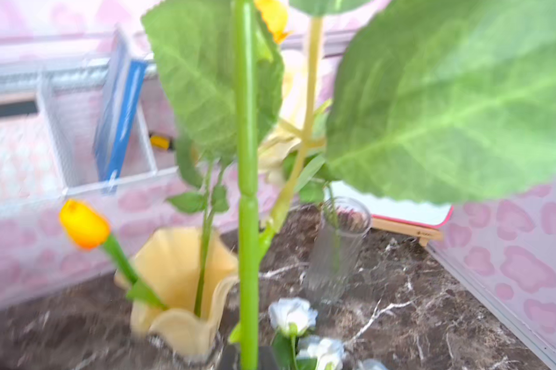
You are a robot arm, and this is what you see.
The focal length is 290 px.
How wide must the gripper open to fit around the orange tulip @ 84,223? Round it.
0.03 m

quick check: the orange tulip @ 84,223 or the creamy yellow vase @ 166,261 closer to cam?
the orange tulip

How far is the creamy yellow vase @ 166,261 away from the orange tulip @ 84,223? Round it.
0.17 m

